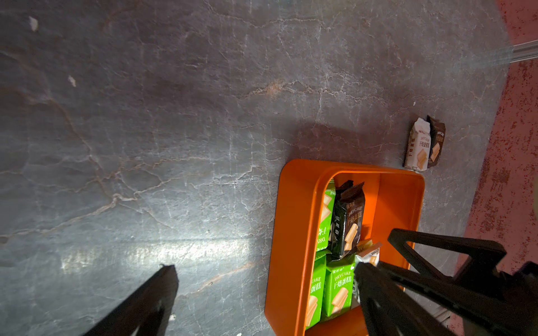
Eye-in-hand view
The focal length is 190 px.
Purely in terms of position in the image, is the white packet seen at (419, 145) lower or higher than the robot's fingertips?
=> In the image, the white packet seen at (419, 145) appears higher than the robot's fingertips.
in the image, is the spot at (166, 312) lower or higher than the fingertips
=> The spot at (166, 312) is lower in the image.
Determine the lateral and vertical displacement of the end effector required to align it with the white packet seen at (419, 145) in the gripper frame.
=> The sideways and vertical offset from the gripper's axis to the white packet seen at (419, 145) is 254 mm right and 24 mm down.
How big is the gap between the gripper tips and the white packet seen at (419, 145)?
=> Around 346 mm to the white packet seen at (419, 145).
